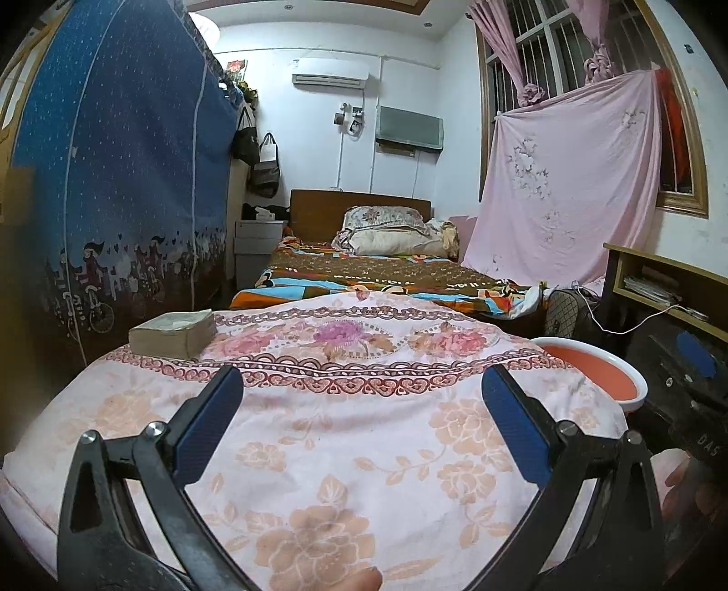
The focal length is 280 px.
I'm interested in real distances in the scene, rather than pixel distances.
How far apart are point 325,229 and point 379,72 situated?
190.6cm

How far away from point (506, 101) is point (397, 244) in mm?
1495

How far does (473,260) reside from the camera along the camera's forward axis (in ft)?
6.401

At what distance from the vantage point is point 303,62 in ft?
6.901

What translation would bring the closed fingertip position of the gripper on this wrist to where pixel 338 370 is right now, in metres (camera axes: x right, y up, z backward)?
(-0.021, -0.047, -0.147)

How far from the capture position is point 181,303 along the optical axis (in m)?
1.081

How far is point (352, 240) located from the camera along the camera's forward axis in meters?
2.190

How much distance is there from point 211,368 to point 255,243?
210.7 cm

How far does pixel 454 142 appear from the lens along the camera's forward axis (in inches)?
92.35

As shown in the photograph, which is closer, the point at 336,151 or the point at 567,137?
the point at 567,137

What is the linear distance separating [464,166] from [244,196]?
2037 millimetres

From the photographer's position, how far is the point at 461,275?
1.610 meters

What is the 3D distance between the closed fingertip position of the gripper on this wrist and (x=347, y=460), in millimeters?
83

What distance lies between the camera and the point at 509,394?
0.081 meters

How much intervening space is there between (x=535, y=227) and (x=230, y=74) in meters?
3.188

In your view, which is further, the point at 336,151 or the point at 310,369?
the point at 336,151

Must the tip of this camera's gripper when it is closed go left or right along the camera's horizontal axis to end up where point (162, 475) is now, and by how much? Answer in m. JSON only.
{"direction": "left", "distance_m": 0.046}

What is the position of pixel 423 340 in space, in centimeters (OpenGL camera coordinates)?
(8.5, -6.7, -36.3)

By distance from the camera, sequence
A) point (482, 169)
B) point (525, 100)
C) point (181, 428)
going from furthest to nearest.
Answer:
1. point (482, 169)
2. point (525, 100)
3. point (181, 428)

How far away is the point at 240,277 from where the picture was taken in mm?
2220

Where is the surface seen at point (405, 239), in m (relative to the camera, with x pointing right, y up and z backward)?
(0.373, 0.414, -2.240)

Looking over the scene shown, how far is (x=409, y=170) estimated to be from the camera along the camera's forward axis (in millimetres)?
2717

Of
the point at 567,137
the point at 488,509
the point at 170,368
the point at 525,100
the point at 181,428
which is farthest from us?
the point at 525,100

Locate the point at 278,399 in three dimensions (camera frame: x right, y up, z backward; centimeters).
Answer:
(-6.9, -9.4, -22.1)

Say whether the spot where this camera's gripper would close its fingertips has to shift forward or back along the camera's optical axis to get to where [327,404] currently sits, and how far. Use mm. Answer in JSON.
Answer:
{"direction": "forward", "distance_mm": 92}

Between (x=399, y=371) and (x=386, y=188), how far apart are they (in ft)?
8.856

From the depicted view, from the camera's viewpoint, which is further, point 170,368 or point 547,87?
point 547,87
